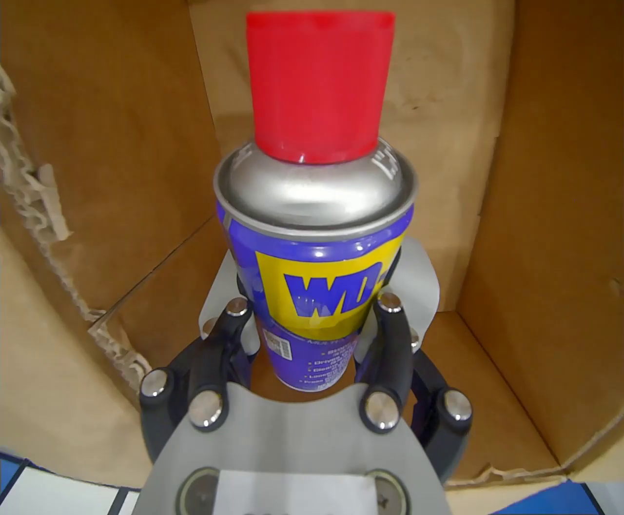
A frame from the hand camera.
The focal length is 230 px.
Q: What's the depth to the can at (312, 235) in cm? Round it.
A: 5 cm
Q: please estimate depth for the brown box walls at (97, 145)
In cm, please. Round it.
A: 8 cm
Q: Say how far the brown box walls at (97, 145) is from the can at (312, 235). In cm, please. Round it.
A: 9 cm
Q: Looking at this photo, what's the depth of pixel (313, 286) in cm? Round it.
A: 7 cm
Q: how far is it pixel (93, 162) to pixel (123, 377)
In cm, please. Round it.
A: 8 cm
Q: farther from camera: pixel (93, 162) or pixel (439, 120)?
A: pixel (439, 120)
